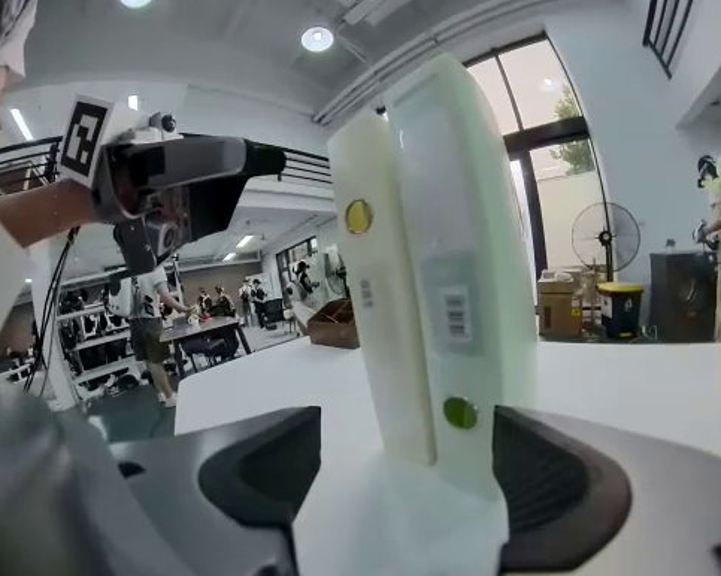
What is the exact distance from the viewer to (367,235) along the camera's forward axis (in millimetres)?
171

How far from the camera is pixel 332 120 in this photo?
4.612 meters

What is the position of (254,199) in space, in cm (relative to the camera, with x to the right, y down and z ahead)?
(-181.0, -147.8, 360.1)

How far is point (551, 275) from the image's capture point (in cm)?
200.8

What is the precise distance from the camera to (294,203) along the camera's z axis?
4.090m

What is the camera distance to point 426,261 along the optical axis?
0.133m

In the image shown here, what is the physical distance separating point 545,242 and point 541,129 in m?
1.619

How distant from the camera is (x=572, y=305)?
1.649m

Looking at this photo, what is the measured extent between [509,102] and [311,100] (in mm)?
4184

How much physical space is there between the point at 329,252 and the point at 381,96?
11.349 ft

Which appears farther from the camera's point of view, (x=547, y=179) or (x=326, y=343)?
(x=547, y=179)

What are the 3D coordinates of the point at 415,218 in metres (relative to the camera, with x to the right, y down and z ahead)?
(0.034, -0.044, 0.136)

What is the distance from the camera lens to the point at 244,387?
448 millimetres

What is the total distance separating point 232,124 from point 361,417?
5064 mm

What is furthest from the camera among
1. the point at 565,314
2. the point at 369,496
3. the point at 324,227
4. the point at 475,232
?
the point at 324,227

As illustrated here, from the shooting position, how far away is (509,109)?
2.355 metres

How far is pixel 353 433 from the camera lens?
0.253 meters

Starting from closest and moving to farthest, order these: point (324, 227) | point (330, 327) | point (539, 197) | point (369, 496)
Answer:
point (369, 496), point (330, 327), point (539, 197), point (324, 227)

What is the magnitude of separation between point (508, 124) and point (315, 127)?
404.9 cm

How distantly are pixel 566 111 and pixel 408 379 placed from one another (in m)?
3.988

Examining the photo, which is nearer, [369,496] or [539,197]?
[369,496]

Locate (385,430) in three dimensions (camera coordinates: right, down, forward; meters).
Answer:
(0.021, 0.139, 0.196)
